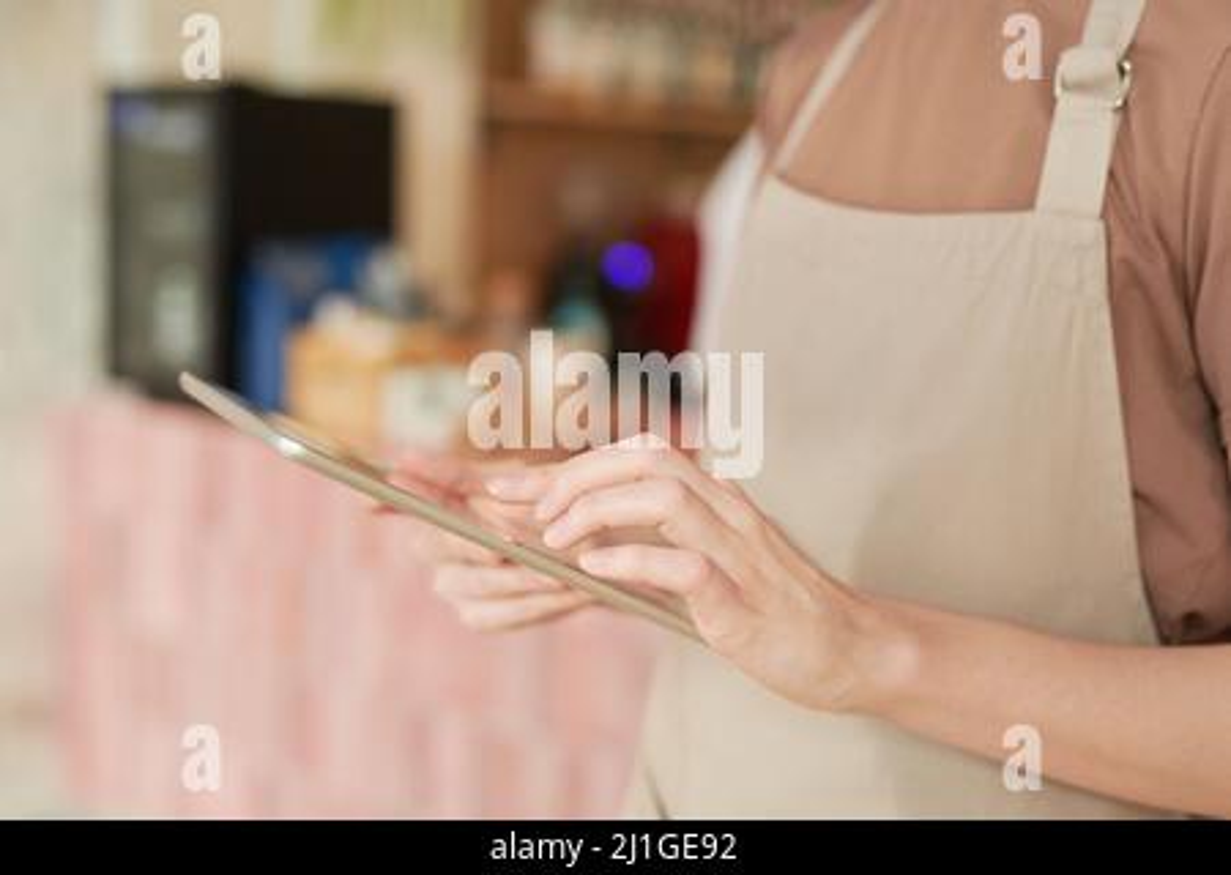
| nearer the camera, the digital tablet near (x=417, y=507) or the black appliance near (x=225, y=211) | the digital tablet |
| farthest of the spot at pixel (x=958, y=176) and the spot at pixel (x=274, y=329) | the spot at pixel (x=274, y=329) |
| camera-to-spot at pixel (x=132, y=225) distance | 2.13 m |
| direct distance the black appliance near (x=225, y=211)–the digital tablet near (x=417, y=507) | 1.00 m |
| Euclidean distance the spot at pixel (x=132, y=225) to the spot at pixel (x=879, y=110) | 1.05 m |
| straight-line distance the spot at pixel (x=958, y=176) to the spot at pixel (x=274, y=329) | 0.97 m |
